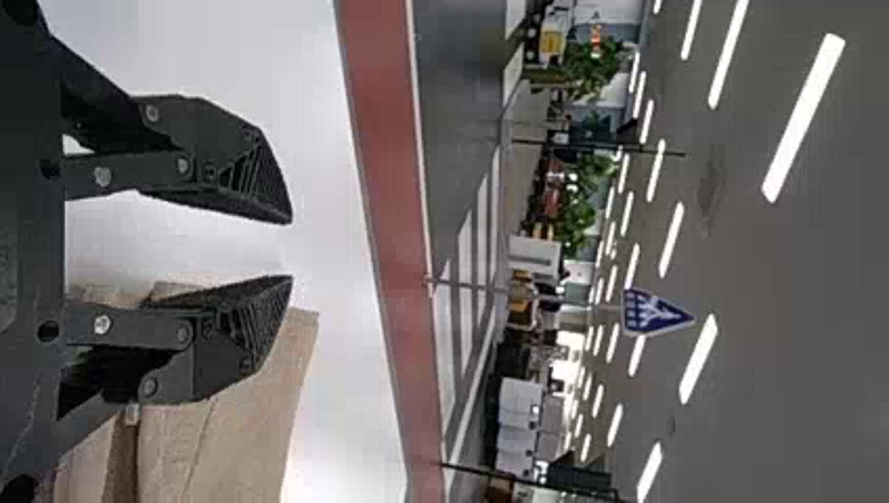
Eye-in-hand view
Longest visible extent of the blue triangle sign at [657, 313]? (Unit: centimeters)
41.4 cm.

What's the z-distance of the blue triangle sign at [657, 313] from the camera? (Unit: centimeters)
320.5 cm.

